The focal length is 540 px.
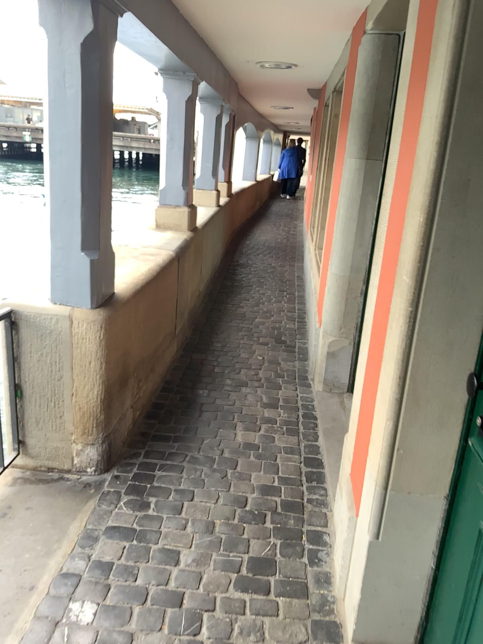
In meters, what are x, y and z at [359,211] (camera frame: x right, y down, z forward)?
(0.64, -0.56, 2.91)

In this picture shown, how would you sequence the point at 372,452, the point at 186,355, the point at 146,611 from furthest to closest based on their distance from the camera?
the point at 186,355 > the point at 146,611 > the point at 372,452

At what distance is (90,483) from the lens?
2.28 meters

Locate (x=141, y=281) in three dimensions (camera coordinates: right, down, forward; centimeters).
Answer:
(-49, -16, 263)

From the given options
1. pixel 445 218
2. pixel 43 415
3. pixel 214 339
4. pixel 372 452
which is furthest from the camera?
pixel 214 339

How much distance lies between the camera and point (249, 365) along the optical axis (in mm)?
3615

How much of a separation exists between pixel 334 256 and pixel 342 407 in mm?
869

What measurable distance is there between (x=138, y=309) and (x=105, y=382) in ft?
1.45

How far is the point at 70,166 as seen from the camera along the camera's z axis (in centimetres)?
199

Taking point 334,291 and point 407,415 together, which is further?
point 334,291

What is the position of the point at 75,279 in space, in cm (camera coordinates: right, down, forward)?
(-65, -14, 211)

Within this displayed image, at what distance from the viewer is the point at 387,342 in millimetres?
1390

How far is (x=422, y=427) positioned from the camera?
135 centimetres

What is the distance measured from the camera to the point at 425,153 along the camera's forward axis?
129 centimetres

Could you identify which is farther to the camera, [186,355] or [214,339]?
[214,339]

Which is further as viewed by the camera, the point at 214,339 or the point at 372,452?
the point at 214,339

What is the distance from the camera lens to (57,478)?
229cm

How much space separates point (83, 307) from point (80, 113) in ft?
2.34

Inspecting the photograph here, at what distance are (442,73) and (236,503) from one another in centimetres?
171

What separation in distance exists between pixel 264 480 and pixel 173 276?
1497 millimetres

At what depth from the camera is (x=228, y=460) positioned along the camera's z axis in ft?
8.23

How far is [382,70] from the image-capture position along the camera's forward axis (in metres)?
2.63

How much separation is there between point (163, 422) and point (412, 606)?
161cm
